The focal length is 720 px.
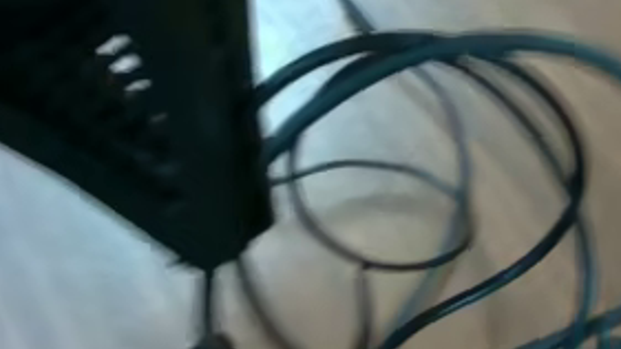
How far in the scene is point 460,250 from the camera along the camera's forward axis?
34.6cm

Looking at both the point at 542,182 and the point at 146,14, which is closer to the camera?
the point at 146,14

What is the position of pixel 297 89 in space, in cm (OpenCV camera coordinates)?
(-0.6, -4.6, 38.9)

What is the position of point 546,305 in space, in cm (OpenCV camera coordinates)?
(11.2, 6.2, 33.0)

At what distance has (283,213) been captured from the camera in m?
0.36

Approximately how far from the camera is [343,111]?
384 mm

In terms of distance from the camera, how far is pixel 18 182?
0.39 m

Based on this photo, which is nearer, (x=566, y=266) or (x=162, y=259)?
(x=566, y=266)

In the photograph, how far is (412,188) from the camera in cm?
36.2

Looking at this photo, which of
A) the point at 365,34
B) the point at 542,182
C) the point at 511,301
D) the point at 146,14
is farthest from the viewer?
the point at 365,34

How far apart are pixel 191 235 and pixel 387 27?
0.29 metres

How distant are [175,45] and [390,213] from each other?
244mm

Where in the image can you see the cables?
[577,186]

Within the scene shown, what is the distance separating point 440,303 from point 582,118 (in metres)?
0.13

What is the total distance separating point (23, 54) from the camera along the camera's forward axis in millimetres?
137

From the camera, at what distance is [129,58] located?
135 mm

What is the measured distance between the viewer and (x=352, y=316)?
340 millimetres
